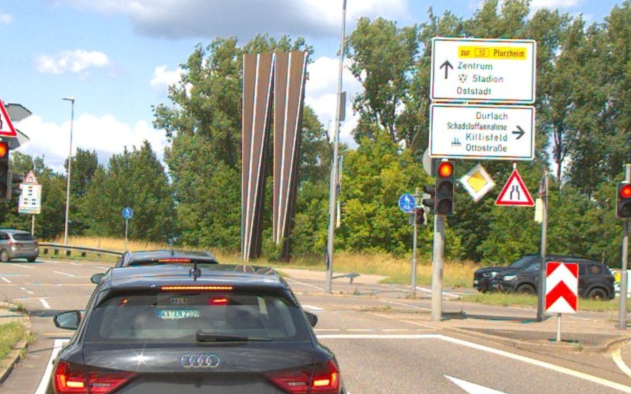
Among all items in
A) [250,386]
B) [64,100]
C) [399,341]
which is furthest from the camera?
[64,100]

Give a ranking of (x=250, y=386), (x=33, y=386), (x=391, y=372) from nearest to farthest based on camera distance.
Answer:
1. (x=250, y=386)
2. (x=33, y=386)
3. (x=391, y=372)

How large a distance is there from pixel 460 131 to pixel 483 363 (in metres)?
9.83

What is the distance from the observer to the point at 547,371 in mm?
14327

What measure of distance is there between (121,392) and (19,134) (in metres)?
16.8

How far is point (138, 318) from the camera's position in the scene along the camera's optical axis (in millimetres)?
5682

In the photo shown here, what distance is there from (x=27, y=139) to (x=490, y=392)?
42.8 feet

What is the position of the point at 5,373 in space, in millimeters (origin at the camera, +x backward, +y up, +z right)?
(-12463, -1958, -3619)

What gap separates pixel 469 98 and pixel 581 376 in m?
11.3

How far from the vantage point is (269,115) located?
65306mm

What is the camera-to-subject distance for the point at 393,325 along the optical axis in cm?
2164

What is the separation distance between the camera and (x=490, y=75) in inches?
952

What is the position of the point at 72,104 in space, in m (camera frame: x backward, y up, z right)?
(-59.45, 4.89, -13.35)

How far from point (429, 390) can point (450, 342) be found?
6.01 meters

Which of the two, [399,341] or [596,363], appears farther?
[399,341]

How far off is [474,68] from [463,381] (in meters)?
12.3

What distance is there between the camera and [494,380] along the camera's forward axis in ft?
43.0

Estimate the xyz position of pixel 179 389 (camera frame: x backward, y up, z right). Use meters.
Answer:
(-5.76, -0.98, -0.72)

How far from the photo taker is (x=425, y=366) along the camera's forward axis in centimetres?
1437

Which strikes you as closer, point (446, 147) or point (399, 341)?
point (399, 341)

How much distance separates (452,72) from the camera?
24.2 metres

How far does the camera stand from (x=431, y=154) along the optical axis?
77.7ft

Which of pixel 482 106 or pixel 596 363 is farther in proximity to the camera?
pixel 482 106
